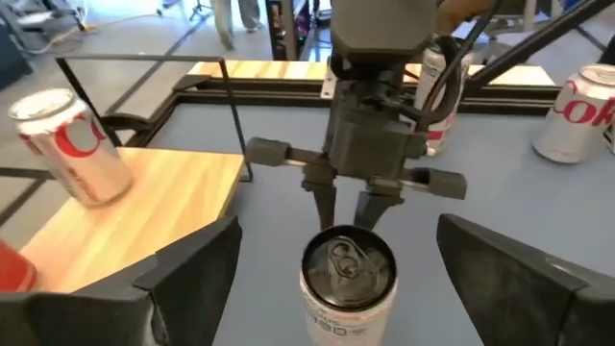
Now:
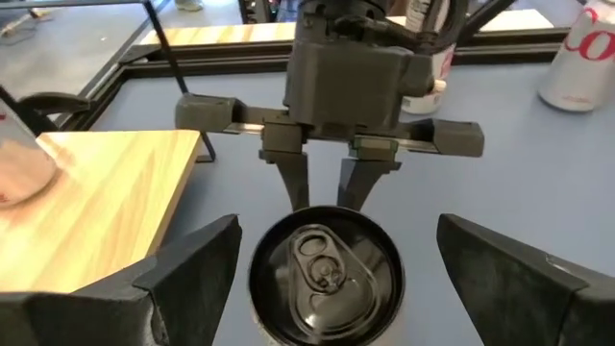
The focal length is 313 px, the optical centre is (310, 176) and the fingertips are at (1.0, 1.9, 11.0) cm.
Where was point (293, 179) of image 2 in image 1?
[324, 203]
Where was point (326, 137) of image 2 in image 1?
[350, 175]
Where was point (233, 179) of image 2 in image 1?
[269, 197]
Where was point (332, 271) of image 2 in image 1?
[352, 266]
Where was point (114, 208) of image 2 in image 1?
[176, 213]
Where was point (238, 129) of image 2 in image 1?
[285, 163]
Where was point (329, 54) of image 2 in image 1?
[359, 131]
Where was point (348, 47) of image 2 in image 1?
[371, 126]
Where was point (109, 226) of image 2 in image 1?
[173, 227]
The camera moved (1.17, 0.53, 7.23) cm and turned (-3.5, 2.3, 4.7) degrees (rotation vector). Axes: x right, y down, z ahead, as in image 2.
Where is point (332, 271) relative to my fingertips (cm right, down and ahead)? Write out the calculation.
Same point in image 1: (352, 266)
Lens distortion: small
Corrected for the turn = (352, 266) rotated by (3.5, -2.3, -4.7) degrees = (345, 242)
Disparity in y = 242 - 271 = -29 px
Pixels from centre = 242 - 176 = 66 px
Depth = (focal length × move down - pixels from centre × move ahead) / disparity = (313 × 0.53 - 66 × 7.23) / (-29) = (165.89 - 477.18) / (-29) = -311.29 / (-29) = 10.7 cm
Right of the camera = (x - centre x) × depth / focal length = (332 - 310) × 10.7 / 313 = 0.8 cm
Down from the camera = (y - centre y) × depth / focal length = (271 - 176) × 10.7 / 313 = 3.2 cm
Offset = (right, down, depth) - fingertips = (0.8, 3.2, 10.7) - (1.0, 1.9, 11.0) = (-0.2, 1.3, -0.3) cm
Between the fingers? maybe
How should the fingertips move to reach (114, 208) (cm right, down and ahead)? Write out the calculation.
Same point in image 1: (176, 213)
Lens distortion: small
Corrected for the turn = (176, 213) rotated by (3.5, -2.3, -4.7) degrees = (165, 206)
Disparity in x = 165 - 114 = 51 px
Pixels from centre = 165 - 310 = -145 px
Depth = (focal length × move right - pixels from centre × move ahead) / disparity = (313 × 1.17 - (-145) × 7.23) / 51 = (366.21 - (-1048.35)) / 51 = 1414.56 / 51 = 27.7 cm
Right of the camera ≈ -17.5 cm
Down from the camera ≈ 2.9 cm
Offset = (right, down, depth) - fingertips = (-17.5, 2.9, 27.7) - (1.0, 1.9, 11.0) = (-18.5, 1.0, 16.7) cm
Between the fingers? no
